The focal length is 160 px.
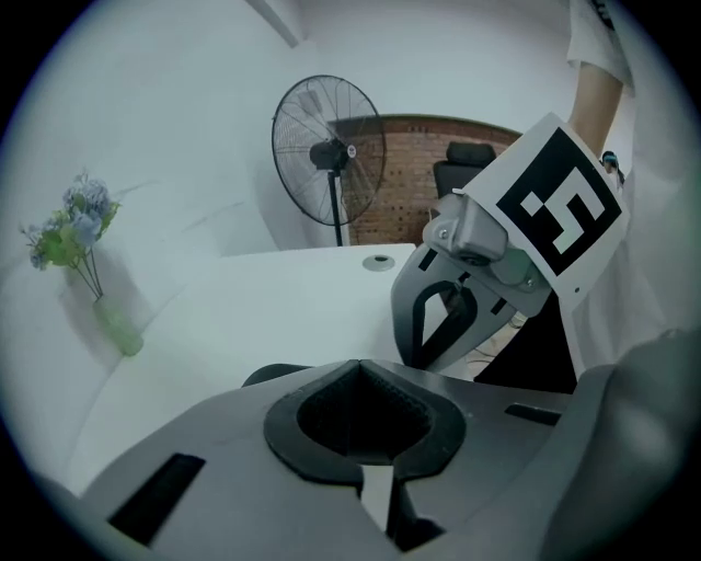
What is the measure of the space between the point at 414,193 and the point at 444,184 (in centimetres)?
58.9

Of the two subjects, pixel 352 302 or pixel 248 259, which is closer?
pixel 352 302

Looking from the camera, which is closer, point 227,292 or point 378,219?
point 227,292

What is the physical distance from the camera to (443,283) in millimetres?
111

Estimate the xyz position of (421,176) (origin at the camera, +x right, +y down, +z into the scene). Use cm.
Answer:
(64.5, -99.5, 139.8)

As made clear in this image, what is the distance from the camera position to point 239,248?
54.9 cm

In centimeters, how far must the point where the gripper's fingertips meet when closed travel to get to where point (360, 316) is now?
12.1

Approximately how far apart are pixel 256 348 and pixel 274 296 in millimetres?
108

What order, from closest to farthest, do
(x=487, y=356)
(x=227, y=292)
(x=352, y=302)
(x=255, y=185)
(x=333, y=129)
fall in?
(x=352, y=302)
(x=227, y=292)
(x=255, y=185)
(x=333, y=129)
(x=487, y=356)

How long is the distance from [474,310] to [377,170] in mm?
1218

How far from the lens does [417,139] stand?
46.93 inches

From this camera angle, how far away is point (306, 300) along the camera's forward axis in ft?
0.875

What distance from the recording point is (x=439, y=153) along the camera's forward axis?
1.243 m

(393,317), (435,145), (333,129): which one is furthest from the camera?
(435,145)

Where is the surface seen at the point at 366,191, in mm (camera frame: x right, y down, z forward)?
(79, -599, 1048)

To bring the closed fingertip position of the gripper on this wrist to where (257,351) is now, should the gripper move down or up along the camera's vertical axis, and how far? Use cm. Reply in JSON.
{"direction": "down", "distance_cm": 4.3}

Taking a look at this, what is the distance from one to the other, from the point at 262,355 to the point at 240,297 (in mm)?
158

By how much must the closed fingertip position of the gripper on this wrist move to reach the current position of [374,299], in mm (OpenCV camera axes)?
(22, -21, 145)

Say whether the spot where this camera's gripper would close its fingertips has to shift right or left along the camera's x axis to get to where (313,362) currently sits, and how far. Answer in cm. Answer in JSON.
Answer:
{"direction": "left", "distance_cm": 5.6}

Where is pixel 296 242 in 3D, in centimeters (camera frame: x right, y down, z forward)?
(-37.1, -23.0, 100.2)

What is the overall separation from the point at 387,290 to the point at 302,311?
138 mm

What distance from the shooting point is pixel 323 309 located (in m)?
0.247

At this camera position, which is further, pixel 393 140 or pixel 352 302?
pixel 393 140

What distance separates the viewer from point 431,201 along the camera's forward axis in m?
1.522

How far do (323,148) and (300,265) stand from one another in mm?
720

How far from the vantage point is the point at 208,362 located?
0.172m

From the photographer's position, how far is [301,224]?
1.070 meters
